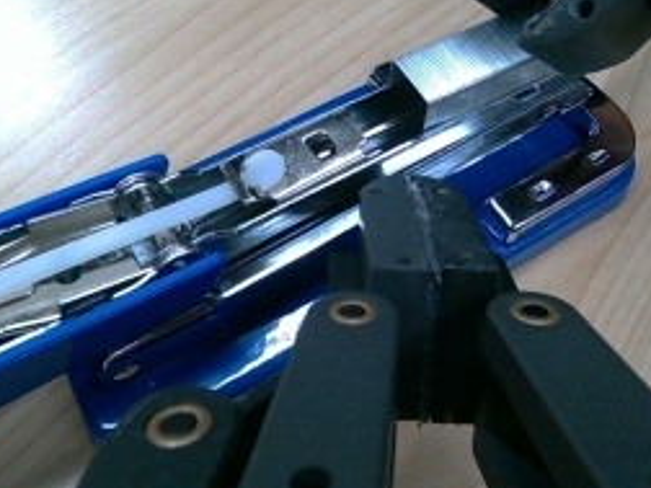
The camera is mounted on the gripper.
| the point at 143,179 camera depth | 9.6 cm. |
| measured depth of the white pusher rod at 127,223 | 9.2 cm. |
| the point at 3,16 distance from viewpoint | 16.6 cm. |
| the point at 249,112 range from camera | 14.8 cm. |
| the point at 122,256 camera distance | 8.9 cm. |
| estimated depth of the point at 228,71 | 15.6 cm. |
